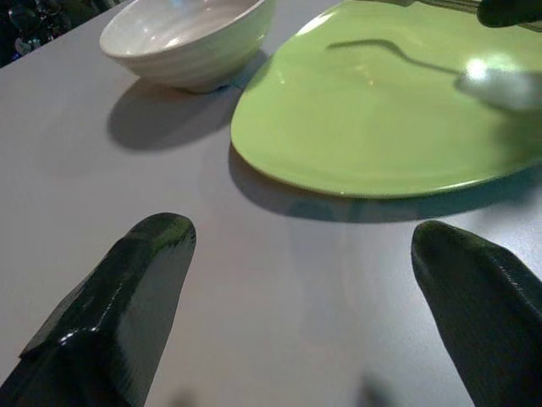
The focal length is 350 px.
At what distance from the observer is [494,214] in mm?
144

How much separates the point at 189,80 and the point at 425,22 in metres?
0.174

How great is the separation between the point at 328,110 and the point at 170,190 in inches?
4.25

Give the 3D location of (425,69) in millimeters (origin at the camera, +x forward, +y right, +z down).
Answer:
(215, 93, -83)

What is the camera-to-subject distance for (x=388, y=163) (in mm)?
174

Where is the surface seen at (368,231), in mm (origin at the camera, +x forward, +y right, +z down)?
(156, 42, 13)

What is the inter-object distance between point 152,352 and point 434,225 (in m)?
0.076

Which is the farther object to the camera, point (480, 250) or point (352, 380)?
point (352, 380)

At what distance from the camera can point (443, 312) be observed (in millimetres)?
85

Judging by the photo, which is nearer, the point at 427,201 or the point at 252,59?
the point at 427,201

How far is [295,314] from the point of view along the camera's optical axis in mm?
142

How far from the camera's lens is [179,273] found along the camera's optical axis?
0.091 meters

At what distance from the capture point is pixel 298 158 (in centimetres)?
18.7

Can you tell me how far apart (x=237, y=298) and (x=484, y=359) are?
10.3 cm

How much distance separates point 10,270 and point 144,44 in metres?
0.202

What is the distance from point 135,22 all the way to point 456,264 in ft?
1.038

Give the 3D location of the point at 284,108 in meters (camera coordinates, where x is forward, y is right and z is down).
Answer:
(0.218, 0.005, -0.060)

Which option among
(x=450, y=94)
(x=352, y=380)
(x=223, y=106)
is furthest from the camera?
(x=223, y=106)

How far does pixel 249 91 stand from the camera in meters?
0.233

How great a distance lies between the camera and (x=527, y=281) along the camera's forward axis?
0.065 meters

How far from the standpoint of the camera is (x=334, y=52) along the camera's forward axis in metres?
0.250

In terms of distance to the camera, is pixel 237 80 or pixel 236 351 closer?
pixel 236 351

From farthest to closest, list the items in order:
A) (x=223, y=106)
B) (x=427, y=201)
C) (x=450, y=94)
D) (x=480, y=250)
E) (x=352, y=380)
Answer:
(x=223, y=106)
(x=450, y=94)
(x=427, y=201)
(x=352, y=380)
(x=480, y=250)
